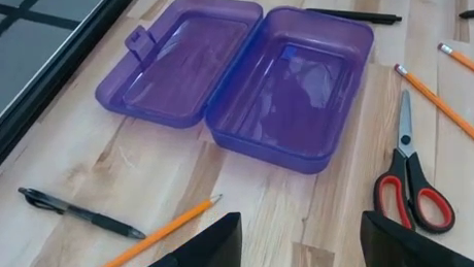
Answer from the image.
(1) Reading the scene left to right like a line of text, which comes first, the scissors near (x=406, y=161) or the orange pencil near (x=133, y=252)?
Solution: The orange pencil
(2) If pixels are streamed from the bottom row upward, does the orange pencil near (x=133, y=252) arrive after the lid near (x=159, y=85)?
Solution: No
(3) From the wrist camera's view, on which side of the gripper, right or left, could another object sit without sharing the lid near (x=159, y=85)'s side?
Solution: Right
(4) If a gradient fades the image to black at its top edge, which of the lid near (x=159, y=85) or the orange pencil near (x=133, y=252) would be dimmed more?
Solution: The lid
